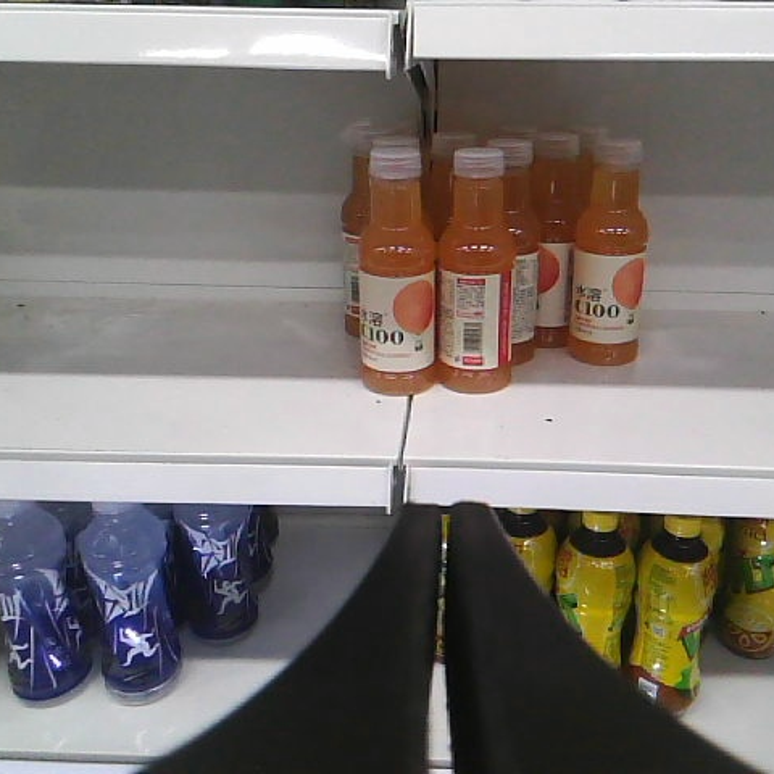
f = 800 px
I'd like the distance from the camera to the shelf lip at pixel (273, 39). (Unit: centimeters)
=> ~45 cm
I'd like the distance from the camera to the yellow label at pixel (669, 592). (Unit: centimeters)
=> ~67 cm
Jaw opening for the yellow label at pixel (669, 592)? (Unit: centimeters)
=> ~6 cm
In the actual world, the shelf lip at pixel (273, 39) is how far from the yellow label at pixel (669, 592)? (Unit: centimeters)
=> ~52 cm
